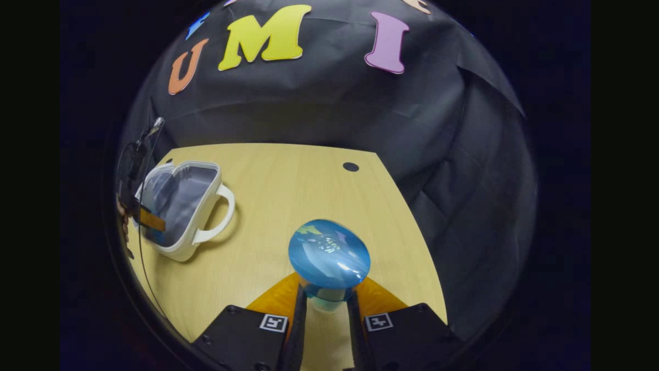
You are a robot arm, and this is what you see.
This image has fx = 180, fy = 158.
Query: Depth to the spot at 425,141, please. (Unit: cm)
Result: 65.3 centimetres
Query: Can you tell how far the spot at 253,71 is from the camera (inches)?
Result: 16.9 inches
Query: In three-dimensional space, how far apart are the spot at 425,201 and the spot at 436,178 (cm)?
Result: 16.6 centimetres
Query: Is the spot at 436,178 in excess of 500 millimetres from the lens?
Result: Yes
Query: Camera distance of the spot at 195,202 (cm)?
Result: 32.4 centimetres
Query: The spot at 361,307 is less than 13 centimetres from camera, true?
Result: Yes
